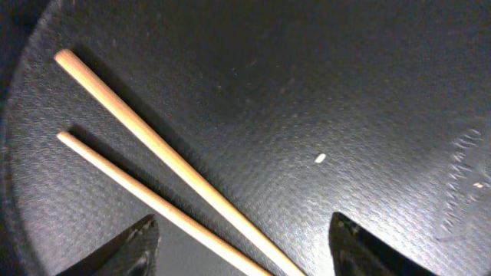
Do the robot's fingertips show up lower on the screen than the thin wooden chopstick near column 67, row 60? yes
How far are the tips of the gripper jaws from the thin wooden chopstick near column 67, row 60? around 11.2 centimetres
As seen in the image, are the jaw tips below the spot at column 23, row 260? no
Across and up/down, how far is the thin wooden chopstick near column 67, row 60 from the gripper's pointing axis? left 8.4 centimetres / up 5.4 centimetres
